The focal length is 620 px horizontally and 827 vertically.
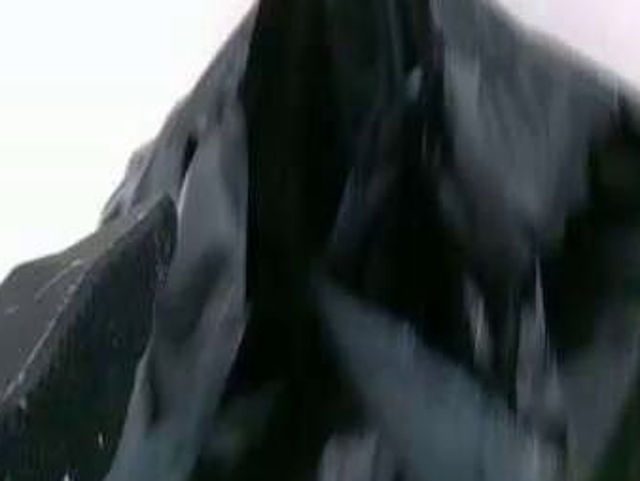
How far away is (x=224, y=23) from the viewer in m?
0.353

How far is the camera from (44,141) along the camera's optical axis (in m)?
0.417

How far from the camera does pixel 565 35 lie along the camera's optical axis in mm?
291

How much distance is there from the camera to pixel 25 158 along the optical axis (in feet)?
1.397

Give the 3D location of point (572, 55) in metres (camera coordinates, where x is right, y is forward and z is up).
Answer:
(0.127, 0.291, 0.069)

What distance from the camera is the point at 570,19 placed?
0.287 metres

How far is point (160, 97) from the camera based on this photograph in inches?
14.89

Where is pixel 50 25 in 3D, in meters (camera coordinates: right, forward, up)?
(-0.169, 0.399, 0.103)

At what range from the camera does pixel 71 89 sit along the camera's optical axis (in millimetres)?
402

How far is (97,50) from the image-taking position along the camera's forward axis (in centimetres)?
38.9

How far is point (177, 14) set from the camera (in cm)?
36.3
